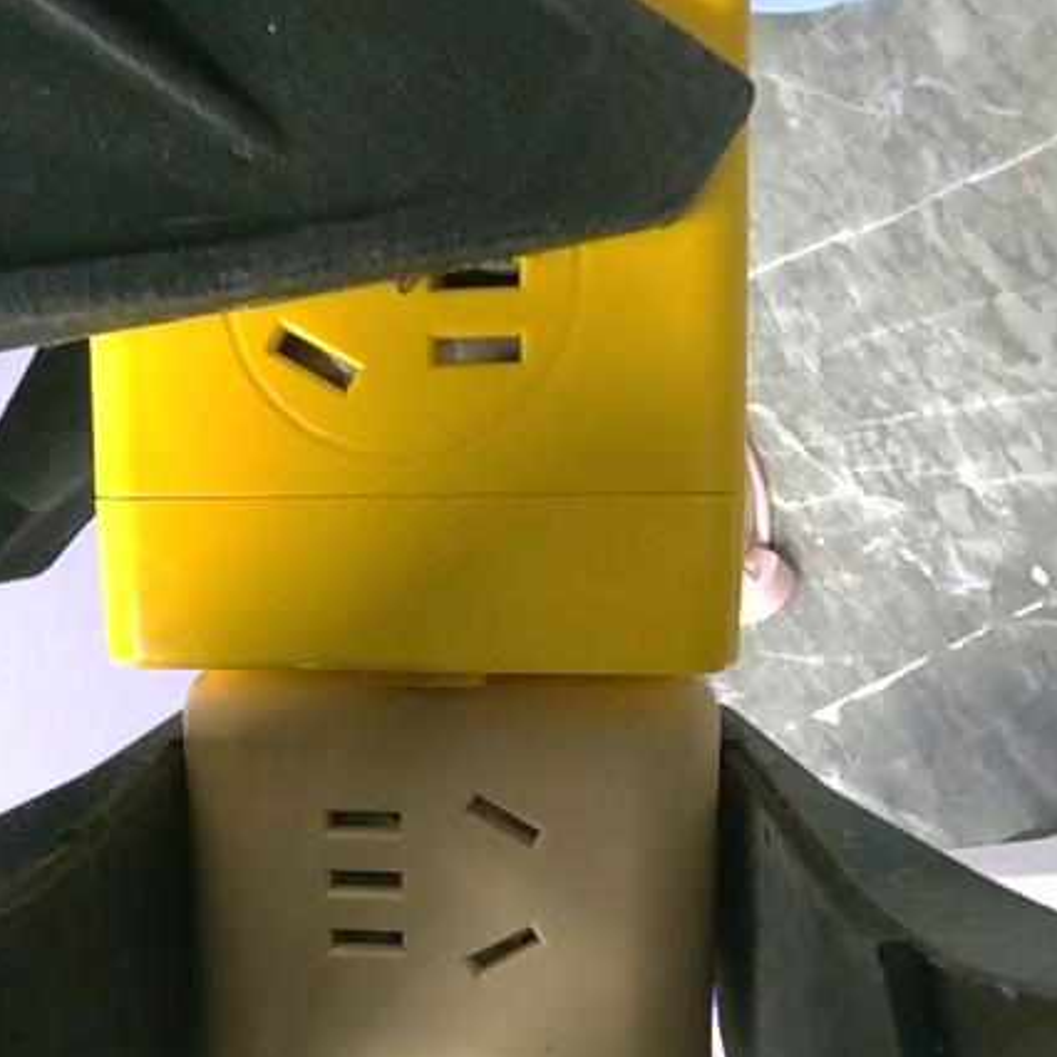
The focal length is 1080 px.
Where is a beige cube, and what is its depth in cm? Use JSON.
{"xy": [455, 988], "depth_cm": 11.0}
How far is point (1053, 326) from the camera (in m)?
0.348
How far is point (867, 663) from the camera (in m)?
0.491
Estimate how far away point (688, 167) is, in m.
0.084
